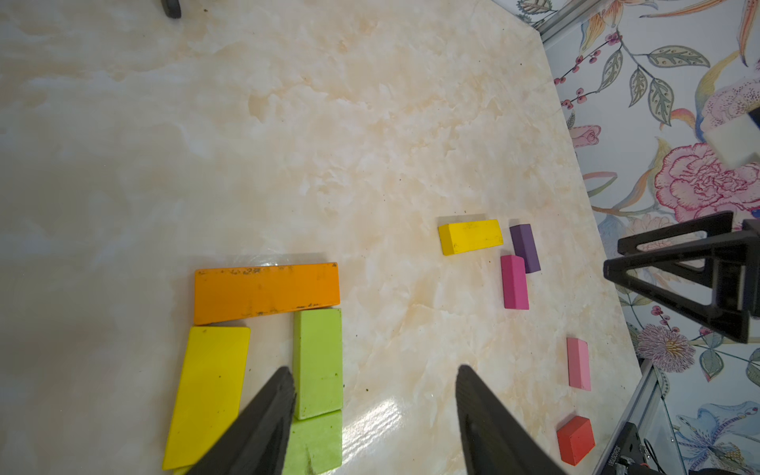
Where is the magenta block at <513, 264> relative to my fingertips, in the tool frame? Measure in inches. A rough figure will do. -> right by 6, down by 4 and forward by 8
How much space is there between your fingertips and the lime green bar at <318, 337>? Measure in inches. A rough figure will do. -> 4
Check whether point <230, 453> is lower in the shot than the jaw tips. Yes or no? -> Yes.
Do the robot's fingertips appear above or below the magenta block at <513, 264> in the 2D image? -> Below.
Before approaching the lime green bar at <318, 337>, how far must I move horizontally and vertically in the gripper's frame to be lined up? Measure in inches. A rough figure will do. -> left by 2 and down by 2
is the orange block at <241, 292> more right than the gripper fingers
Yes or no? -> No.
